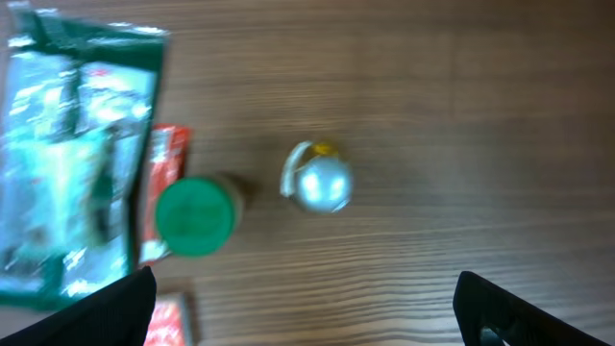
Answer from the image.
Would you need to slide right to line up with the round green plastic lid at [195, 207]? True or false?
False

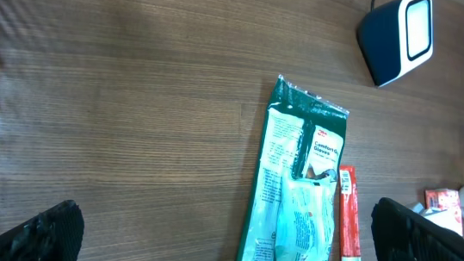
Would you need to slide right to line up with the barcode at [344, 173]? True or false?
True

